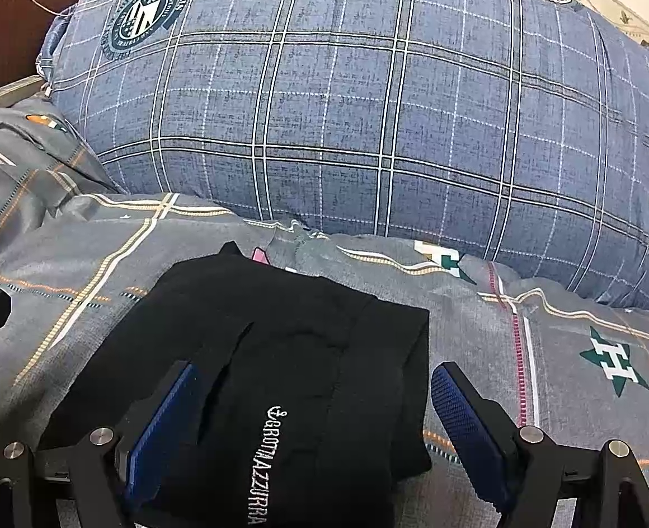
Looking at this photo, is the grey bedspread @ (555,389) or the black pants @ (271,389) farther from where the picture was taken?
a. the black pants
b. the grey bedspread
b.

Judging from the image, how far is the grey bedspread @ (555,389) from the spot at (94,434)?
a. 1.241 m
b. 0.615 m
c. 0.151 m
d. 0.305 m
d.

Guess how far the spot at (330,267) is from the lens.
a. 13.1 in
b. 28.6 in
a.

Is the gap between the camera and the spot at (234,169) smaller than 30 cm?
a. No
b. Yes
a.

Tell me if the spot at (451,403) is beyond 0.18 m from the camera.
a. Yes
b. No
b.

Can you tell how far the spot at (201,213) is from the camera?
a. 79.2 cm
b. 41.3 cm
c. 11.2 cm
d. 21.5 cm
b.

